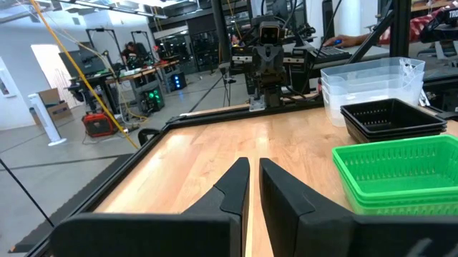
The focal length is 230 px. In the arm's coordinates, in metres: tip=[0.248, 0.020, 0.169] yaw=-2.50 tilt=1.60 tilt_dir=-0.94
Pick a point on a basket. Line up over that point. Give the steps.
Basket: at (398, 173)
Going straight down, the gripper lands: below the image
Offset right in the image ~ 0.205 m
Offset up in the image ~ 0.199 m
Image right, in the arm's axes = (cos(yaw), sin(yaw)) = (cos(-2.50), sin(-2.50)) = (-0.801, -0.598)
Image up, in the arm's axes = (-sin(yaw), cos(yaw)) = (0.598, -0.801)
Move = offset right * image right + offset up * image up = 0.205 * (-0.801, -0.598) + 0.199 * (0.598, -0.801) = (-0.045, -0.282) m
New position = tip + move = (0.248, 0.020) + (-0.045, -0.282) = (0.203, -0.262) m
Distance to move = sqrt((-0.045)**2 + (-0.282)**2) = 0.286 m
Lined up to begin with (within 0.02 m)? 0.286 >= 0.02, so no
